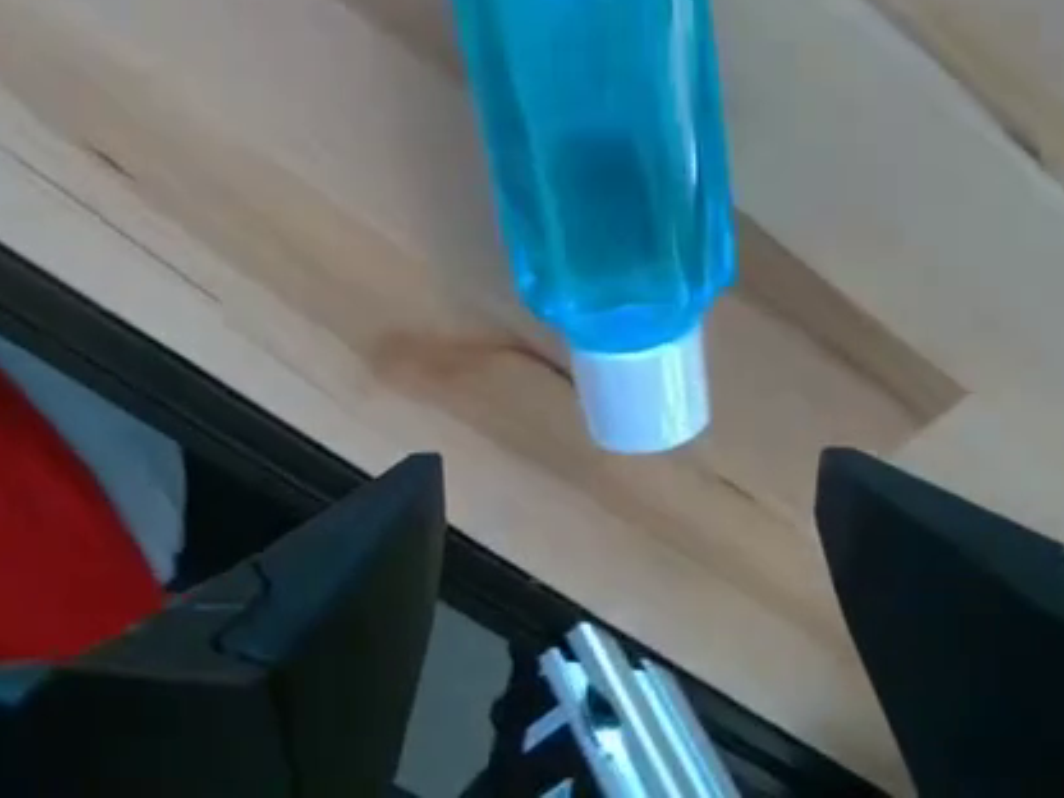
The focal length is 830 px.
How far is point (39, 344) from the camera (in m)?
0.176
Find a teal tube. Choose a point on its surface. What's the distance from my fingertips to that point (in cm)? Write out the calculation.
Where the fingertips would meet: at (645, 479), depth ≈ 10.9 cm
Teal tube: at (589, 134), depth ≈ 11.2 cm
Ahead = object depth − fingertip depth = 11.2 − 10.9 = 0.3 cm
Right of the fingertips ≈ -0.7 cm
Down from the fingertips ≈ -4.6 cm
Straight-line distance = √(ahead² + right² + down²) = √(0.3² + (-0.7)² + (-4.6)²) = 4.7 cm
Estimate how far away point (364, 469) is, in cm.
18.4
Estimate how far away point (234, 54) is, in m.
0.140
